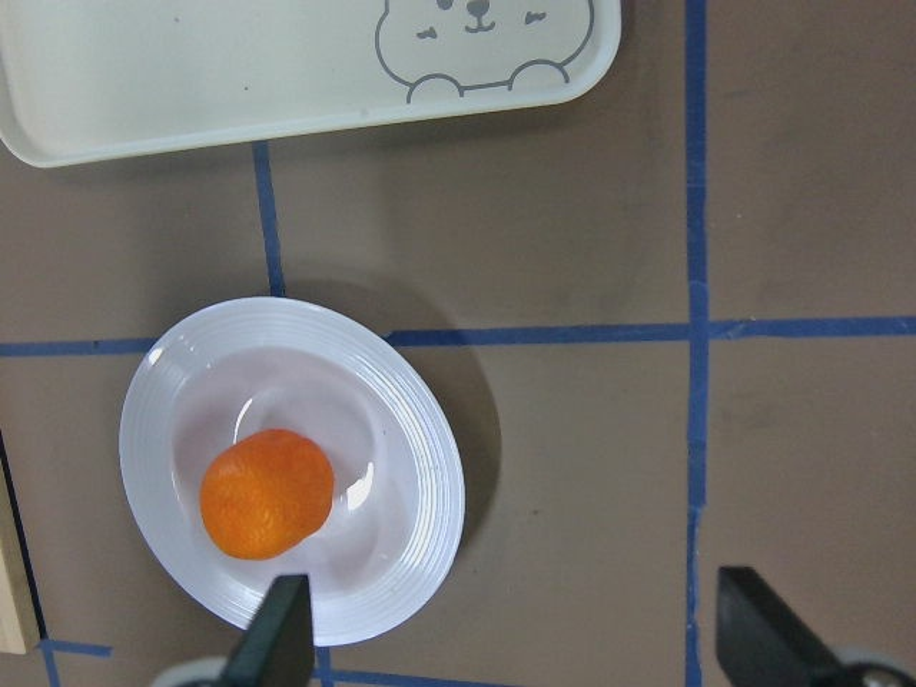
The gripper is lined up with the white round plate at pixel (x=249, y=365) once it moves 14.0 cm left and 2.3 cm up.
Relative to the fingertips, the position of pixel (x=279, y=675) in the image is lower.
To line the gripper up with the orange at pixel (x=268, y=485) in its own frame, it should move 11.8 cm left and 3.8 cm down.
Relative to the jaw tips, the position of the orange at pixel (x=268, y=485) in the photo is higher.
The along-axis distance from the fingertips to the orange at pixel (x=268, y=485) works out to 19.9 cm.
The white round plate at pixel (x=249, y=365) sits 39.8 cm from the camera.
